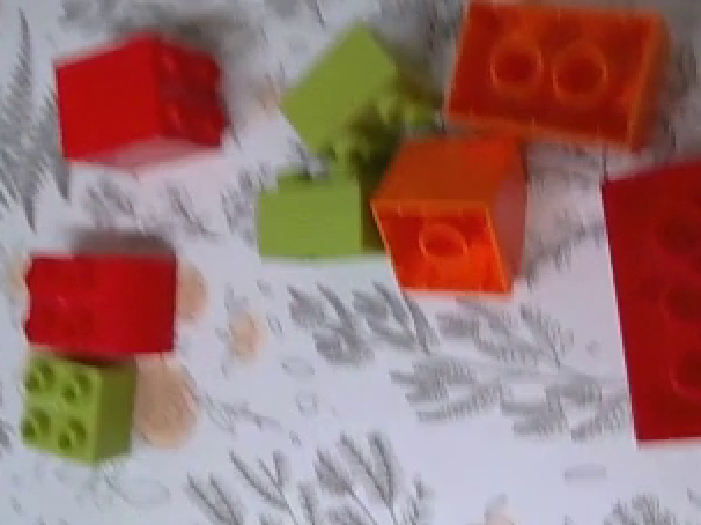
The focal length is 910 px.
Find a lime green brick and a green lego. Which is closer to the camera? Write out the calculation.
Lime green brick: at (82, 403), depth ≈ 29.0 cm
Green lego: at (359, 89), depth ≈ 23.0 cm
Compare the depths: 23.0 < 29.0
Answer: green lego
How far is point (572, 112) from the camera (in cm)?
21.8
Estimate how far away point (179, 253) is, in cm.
29.6
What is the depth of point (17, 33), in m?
0.326
